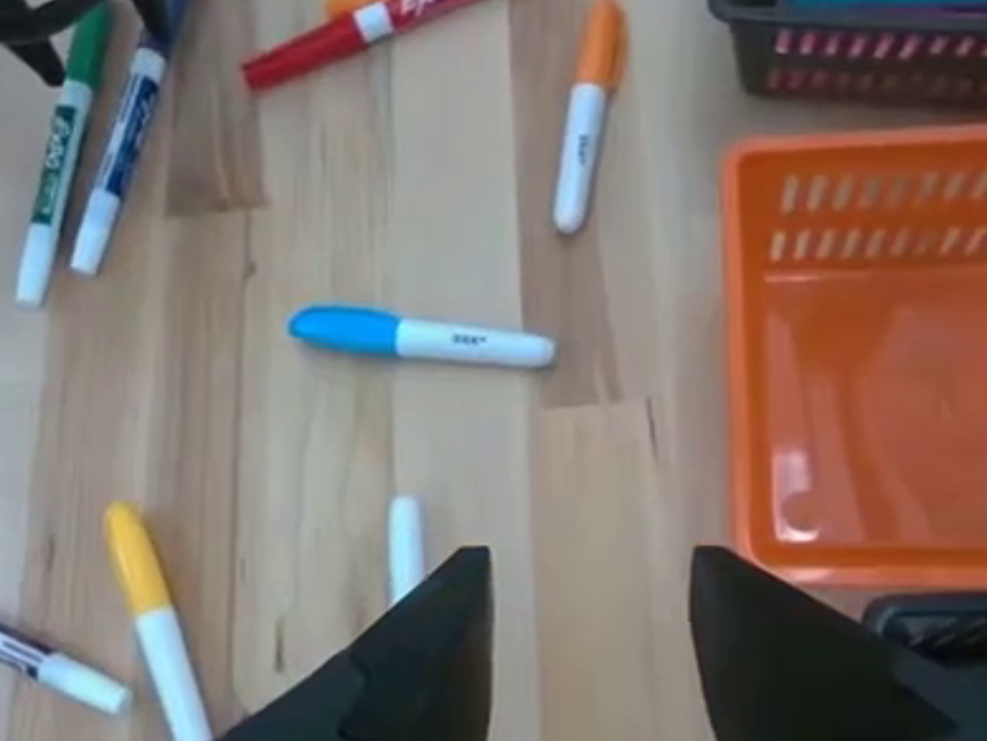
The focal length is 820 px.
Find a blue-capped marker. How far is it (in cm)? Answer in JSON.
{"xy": [366, 331], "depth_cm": 26.5}
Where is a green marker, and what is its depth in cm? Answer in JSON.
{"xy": [90, 44], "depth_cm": 31.7}
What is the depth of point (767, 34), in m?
0.241
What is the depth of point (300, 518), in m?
0.266
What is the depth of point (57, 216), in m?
0.302
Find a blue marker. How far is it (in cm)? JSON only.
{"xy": [145, 72], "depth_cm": 30.8}
